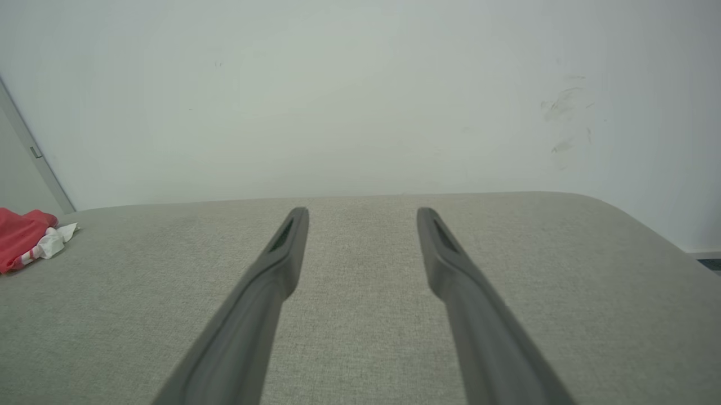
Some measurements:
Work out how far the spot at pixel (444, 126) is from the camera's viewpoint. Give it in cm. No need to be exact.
approx. 61 centimetres

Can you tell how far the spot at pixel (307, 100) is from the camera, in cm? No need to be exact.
approx. 62 centimetres

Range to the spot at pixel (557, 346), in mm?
approx. 208 millimetres

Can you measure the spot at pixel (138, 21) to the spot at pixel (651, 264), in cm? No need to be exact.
approx. 98 centimetres

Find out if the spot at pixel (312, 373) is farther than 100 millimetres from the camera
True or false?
true

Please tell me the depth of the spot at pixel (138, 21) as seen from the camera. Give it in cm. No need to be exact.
approx. 58 centimetres

